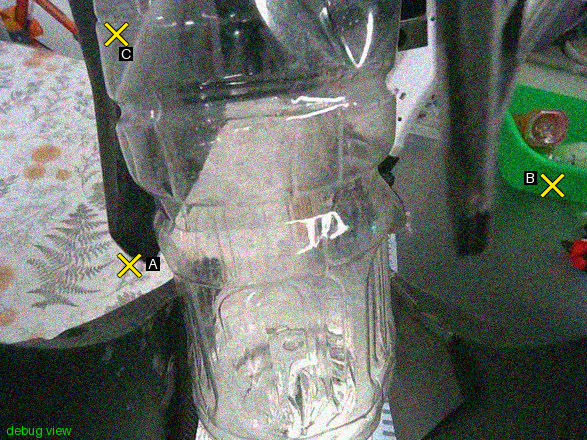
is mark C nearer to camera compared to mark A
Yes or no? Yes
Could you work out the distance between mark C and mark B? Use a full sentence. Taking depth into account, mark C and mark B are 0.761 m apart.
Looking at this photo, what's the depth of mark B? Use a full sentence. The distance from the camera to mark B comes out to 0.643 m.
